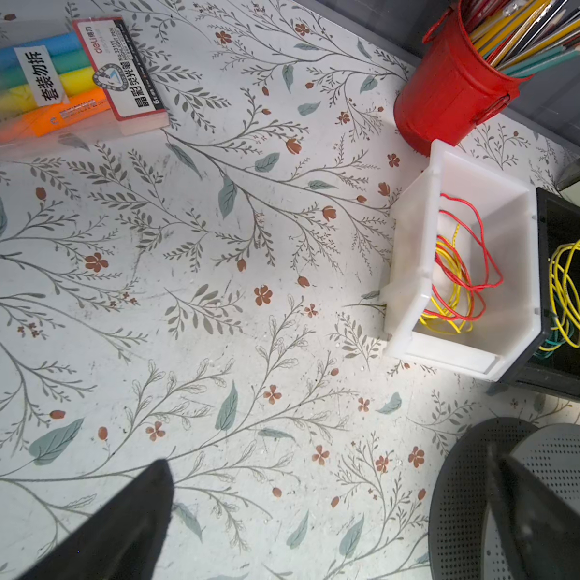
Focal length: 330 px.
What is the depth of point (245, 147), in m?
0.315
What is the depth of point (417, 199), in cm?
29.8
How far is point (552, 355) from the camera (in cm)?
37.6
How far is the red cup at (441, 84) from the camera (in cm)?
33.6
